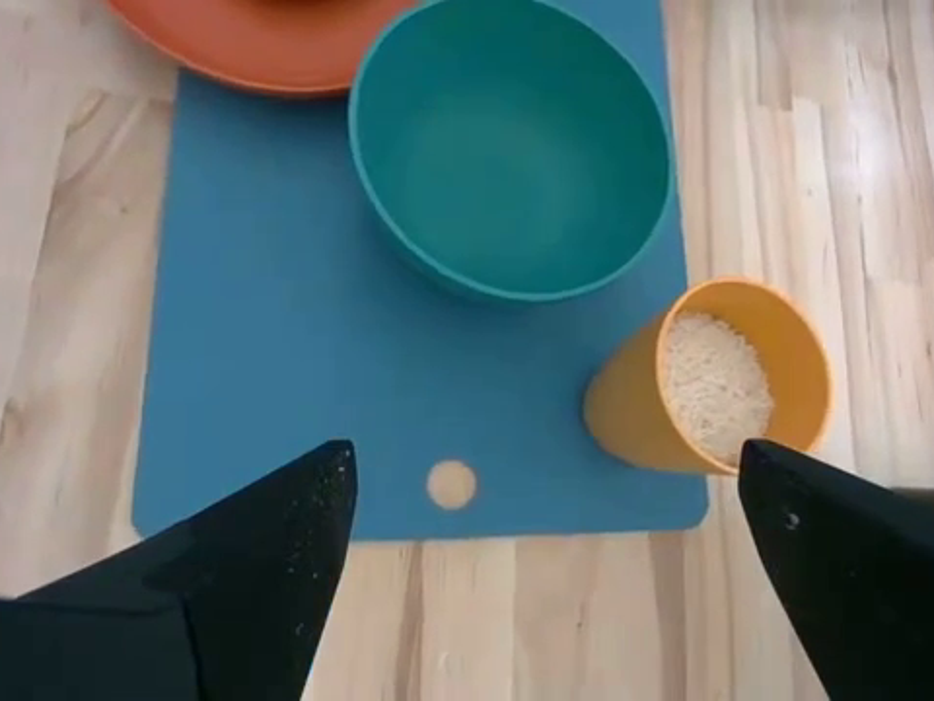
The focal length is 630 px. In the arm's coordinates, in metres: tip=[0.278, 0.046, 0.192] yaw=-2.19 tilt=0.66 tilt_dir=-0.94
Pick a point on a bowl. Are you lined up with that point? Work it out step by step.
Bowl: at (510, 135)
Where the gripper would land, going straight down: (416, 499)
Offset right in the picture ≈ 0.040 m
Offset up in the picture ≈ 0.190 m
Picture right, in the arm's axes = (cos(yaw), sin(yaw)) = (cos(-2.19), sin(-2.19)) = (-0.580, -0.814)
Picture up, in the arm's axes = (-sin(yaw), cos(yaw)) = (0.814, -0.580)
Move = offset right × picture right + offset up × picture up = 0.040 × (-0.580, -0.814) + 0.190 × (0.814, -0.580) = (0.131, -0.143) m
Goal = tip + move = (0.278, 0.046) + (0.131, -0.143) = (0.409, -0.097) m
Distance to move = √(0.131² + (-0.143)²) = 0.194 m
Lined up (within 0.02 m)? 0.194 ≥ 0.02, so no
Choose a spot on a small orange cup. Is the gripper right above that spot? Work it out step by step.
Small orange cup: at (627, 411)
Where the gripper would land, going straight down: (416, 499)
Offset right in the picture ≈ 0.079 m
Offset up in the picture ≈ 0.035 m
Picture right, in the arm's axes = (cos(yaw), sin(yaw)) = (cos(-2.19), sin(-2.19)) = (-0.580, -0.814)
Picture up, in the arm's axes = (-sin(yaw), cos(yaw)) = (0.814, -0.580)
Move = offset right × picture right + offset up × picture up = 0.079 × (-0.580, -0.814) + 0.035 × (0.814, -0.580) = (-0.017, -0.085) m
Goal = tip + move = (0.278, 0.046) + (-0.017, -0.085) = (0.261, -0.039) m
Distance to move = √((-0.017)² + (-0.085)²) = 0.087 m
Lined up (within 0.02 m)? 0.087 ≥ 0.02, so no
